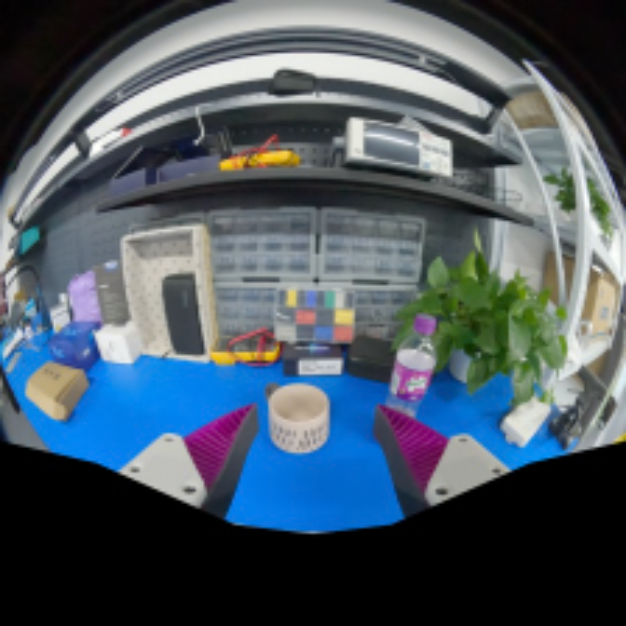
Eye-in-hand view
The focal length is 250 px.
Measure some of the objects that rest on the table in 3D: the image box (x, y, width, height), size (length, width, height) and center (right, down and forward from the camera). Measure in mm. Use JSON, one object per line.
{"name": "beige ceramic mug", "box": [265, 383, 65, 70], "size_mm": [112, 95, 92], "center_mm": [-24, 176, 381]}

